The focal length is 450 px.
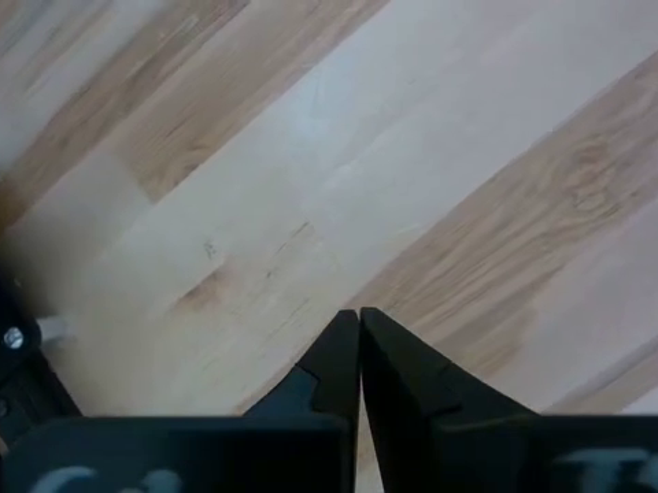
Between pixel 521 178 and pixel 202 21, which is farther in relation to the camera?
pixel 202 21

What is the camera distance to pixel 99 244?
0.220 m

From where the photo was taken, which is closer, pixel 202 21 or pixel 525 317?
pixel 525 317

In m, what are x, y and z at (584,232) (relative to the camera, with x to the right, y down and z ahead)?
(0.104, -0.006, 0.183)

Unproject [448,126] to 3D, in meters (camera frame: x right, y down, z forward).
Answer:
(0.051, -0.051, 0.192)

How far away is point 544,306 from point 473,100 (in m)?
0.091

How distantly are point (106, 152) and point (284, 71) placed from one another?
9.8cm

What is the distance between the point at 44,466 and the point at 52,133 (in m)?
0.236

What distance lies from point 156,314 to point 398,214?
126 millimetres

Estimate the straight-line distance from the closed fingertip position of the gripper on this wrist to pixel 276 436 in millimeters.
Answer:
76

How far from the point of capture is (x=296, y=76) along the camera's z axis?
0.665 ft

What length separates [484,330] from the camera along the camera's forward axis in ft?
0.624

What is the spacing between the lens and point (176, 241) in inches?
8.40

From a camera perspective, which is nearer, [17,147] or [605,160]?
[605,160]

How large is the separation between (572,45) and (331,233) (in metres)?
0.126

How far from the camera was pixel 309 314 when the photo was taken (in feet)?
0.666

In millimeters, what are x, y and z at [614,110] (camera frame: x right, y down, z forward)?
(115, -55, 181)

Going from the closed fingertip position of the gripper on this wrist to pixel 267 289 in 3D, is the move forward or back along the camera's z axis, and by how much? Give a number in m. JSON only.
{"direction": "forward", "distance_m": 0.096}

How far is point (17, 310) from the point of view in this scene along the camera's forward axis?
207 millimetres

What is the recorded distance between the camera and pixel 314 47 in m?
0.201

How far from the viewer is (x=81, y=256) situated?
0.222 m

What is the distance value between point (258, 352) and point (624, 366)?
0.508 ft

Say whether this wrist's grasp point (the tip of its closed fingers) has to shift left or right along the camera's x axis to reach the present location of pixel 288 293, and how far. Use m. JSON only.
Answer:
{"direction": "left", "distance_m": 0.026}

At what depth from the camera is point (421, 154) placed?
19.4 centimetres

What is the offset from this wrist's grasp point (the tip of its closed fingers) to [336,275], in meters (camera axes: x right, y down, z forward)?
(-0.004, -0.007, 0.091)
